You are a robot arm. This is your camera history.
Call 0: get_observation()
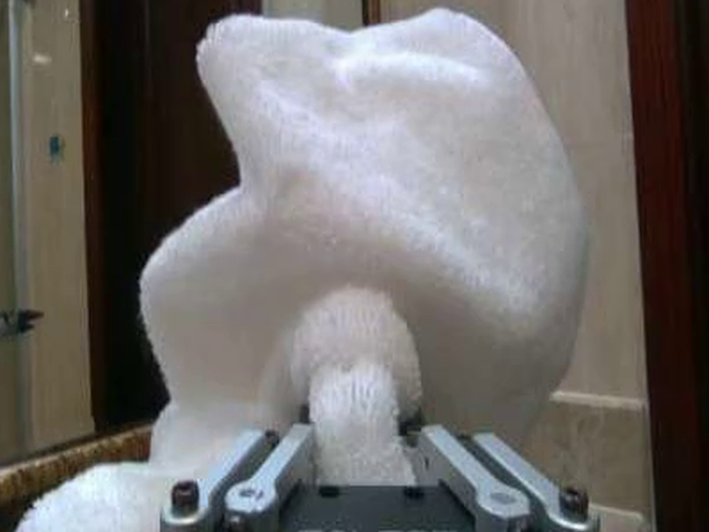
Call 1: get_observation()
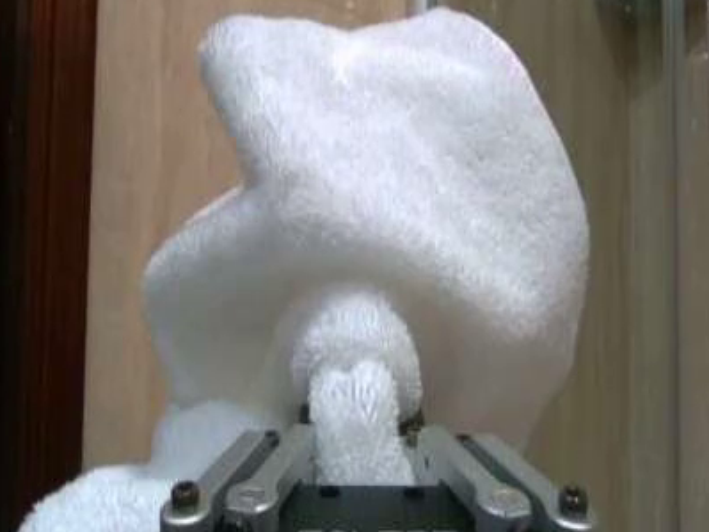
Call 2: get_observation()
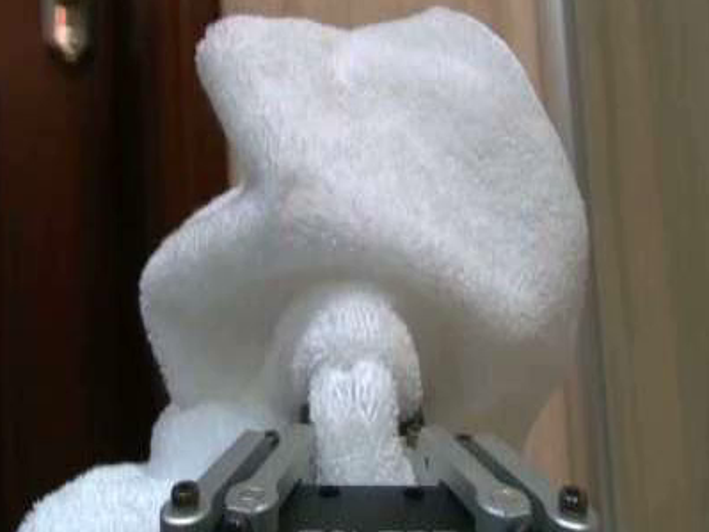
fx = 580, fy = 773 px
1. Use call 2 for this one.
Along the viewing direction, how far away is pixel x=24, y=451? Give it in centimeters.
55.3 cm from the camera.
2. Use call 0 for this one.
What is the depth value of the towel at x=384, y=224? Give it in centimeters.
It's 19.2 cm away.
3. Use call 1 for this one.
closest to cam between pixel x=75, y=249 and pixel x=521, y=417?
Pixel x=521, y=417 is closest.
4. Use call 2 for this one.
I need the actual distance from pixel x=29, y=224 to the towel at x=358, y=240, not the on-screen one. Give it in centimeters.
Approximately 48.7 cm.
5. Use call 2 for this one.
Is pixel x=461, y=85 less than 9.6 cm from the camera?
No.
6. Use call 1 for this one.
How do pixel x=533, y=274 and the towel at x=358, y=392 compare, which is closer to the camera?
The towel at x=358, y=392 is closer to the camera.
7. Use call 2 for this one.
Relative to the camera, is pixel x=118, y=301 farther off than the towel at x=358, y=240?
Yes.
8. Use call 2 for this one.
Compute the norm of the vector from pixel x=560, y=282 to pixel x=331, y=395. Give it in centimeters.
It comes to 9.7 cm.
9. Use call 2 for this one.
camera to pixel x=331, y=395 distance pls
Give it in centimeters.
Around 18.4 cm.
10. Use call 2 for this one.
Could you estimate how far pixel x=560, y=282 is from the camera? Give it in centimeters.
Somewhere near 22.3 cm.
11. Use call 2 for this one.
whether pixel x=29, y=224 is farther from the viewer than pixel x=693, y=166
No.
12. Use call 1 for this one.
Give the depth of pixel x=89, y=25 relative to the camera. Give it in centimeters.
It's 61.4 cm away.
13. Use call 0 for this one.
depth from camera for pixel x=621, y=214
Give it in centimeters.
85.5 cm, roughly.
